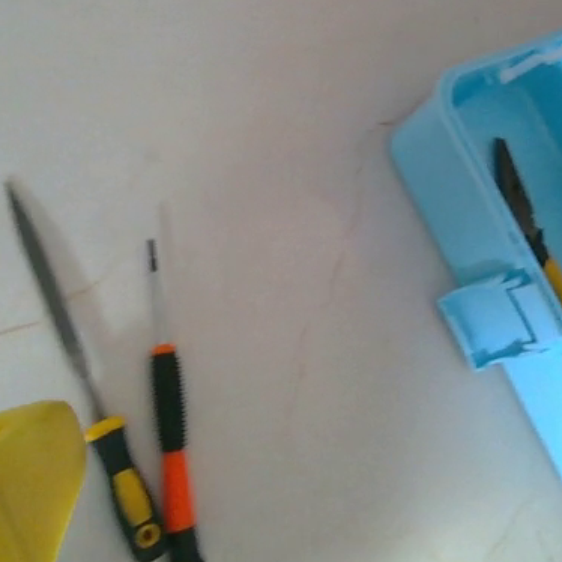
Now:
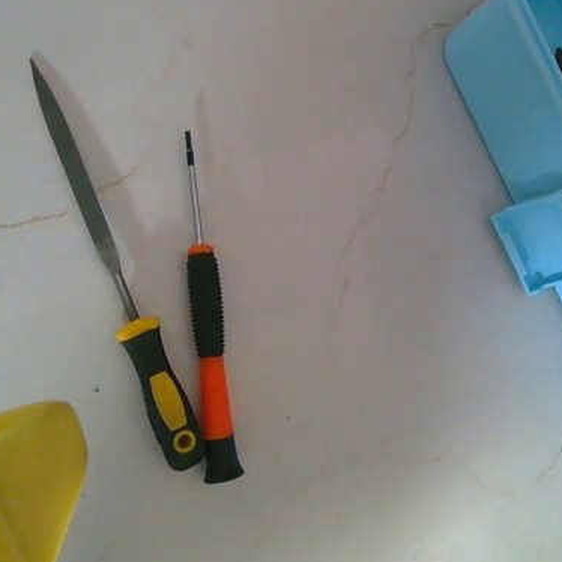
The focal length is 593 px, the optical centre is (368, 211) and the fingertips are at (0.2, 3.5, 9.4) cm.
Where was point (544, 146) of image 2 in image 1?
[479, 236]
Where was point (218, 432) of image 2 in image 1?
[180, 523]
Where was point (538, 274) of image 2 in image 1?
[484, 351]
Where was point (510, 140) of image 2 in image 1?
[450, 229]
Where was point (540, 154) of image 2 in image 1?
[476, 243]
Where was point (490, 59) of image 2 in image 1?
[428, 159]
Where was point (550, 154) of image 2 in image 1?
[485, 243]
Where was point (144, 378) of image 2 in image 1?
[109, 476]
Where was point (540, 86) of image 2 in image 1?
[470, 184]
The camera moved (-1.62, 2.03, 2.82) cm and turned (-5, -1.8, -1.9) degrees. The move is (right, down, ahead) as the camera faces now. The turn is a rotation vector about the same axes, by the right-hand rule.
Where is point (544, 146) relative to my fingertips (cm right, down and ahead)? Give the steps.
Match in image 1: (479, 236)
Lens distortion: small
With the camera's turn undone = (479, 236) rotated by (5, 1.8, 1.9) degrees = (498, 188)
Shift in x = 498 - 544 = -46 px
Pixels from centre = 498 - 368 = 130 px
Depth = (focal length · move right - pixels from centre · move ahead) / shift = (593 · (-1.62) - 130 · 2.82) / (-46) = (-960.66 - 366.6) / (-46) = -1327.26 / (-46) = 28.9 cm
Right of the camera = (x - centre x) · depth / focal length = (544 - 368) · 28.9 / 593 = 8.6 cm
Down from the camera = (y - centre y) · depth / focal length = (146 - 211) · 28.9 / 593 = -3.2 cm
Offset = (right, down, depth) - fingertips = (8.6, -3.2, 28.9) - (0.2, 3.5, 9.4) = (8.4, -6.7, 19.5) cm
Between the fingers? no
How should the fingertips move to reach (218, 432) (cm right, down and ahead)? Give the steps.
Match in image 1: (180, 523)
Lens distortion: small
With the camera's turn undone = (180, 523) rotated by (5, 1.8, 1.9) degrees = (198, 451)
Shift in x = 198 - 218 = -20 px
Pixels from centre = 198 - 368 = -170 px
Depth = (focal length · move right - pixels from centre · move ahead) / shift = (593 · (-1.62) - (-170) · 2.82) / (-20) = (-960.66 - (-479.4)) / (-20) = -481.26 / (-20) = 24.1 cm
Right of the camera = (x - centre x) · depth / focal length = (218 - 368) · 24.1 / 593 = -6.1 cm
Down from the camera = (y - centre y) · depth / focal length = (432 - 211) · 24.1 / 593 = 9.0 cm
Offset = (right, down, depth) - fingertips = (-6.1, 9.0, 24.1) - (0.2, 3.5, 9.4) = (-6.3, 5.5, 14.7) cm
Between the fingers? no
